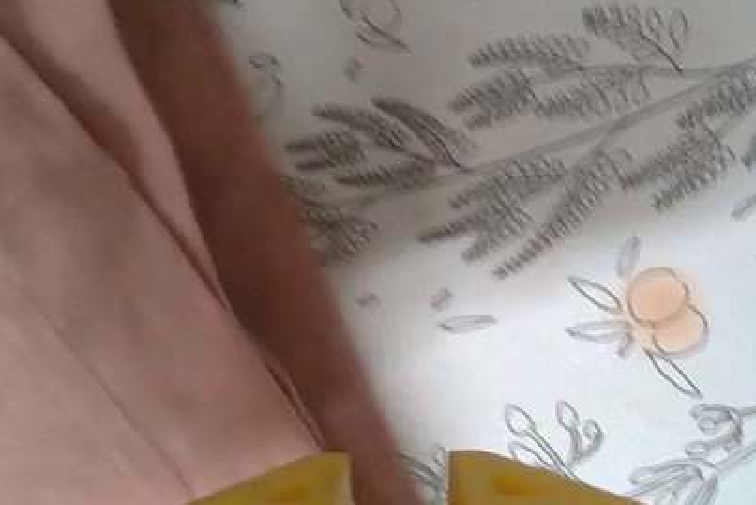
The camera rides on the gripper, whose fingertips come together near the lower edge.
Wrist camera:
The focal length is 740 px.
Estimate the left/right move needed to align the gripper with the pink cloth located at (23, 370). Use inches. left by 2.4 in
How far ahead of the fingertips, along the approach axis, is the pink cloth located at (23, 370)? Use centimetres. 2.8 cm
